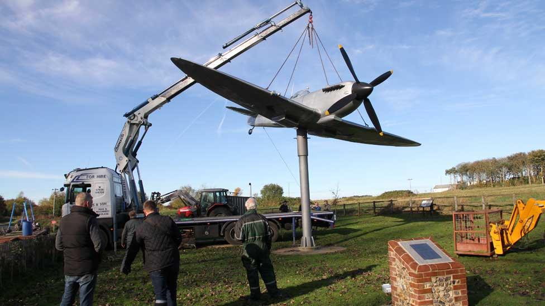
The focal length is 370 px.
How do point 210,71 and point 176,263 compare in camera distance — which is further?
point 210,71

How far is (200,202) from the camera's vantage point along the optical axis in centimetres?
2044

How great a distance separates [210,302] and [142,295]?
1.84 meters

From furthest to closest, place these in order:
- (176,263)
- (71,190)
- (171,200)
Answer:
(171,200) > (71,190) > (176,263)

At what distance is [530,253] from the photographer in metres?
10.3

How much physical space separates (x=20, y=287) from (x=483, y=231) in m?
12.4

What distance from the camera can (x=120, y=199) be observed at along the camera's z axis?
16.6 metres

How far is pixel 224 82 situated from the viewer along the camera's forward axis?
11594 millimetres

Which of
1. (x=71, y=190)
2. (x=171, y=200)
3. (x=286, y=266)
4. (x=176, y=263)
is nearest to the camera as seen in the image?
(x=176, y=263)

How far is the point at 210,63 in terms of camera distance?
18.0 m

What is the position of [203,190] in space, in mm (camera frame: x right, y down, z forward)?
(-3757, 2068, 20344)

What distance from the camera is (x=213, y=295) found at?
24.8 feet

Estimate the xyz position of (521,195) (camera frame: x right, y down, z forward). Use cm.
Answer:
(2282, 388, 3419)

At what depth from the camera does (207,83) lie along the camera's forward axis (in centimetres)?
1186

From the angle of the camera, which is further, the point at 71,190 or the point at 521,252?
the point at 71,190

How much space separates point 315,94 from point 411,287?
33.1 feet

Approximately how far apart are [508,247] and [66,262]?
10669mm

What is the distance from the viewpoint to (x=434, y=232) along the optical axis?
54.3 feet

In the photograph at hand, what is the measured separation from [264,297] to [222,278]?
2.43 metres

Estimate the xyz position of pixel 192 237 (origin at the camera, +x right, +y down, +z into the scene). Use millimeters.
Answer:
(-3431, 3611, 15992)

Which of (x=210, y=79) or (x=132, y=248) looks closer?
(x=132, y=248)

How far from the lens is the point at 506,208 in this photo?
25000mm

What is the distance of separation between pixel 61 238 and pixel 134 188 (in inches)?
524
